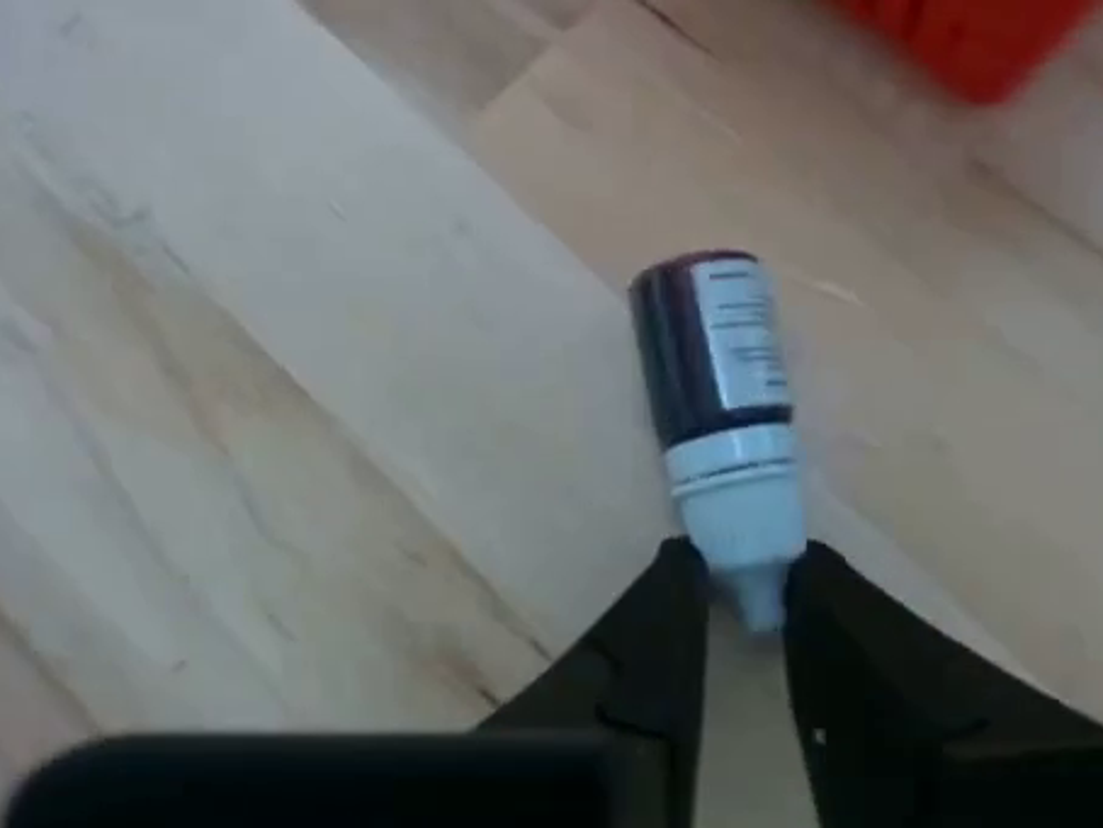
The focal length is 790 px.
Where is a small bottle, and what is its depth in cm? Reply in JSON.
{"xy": [700, 295], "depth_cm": 10.0}
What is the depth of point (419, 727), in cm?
11.0
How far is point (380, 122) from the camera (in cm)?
12.5
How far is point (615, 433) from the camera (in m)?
0.115
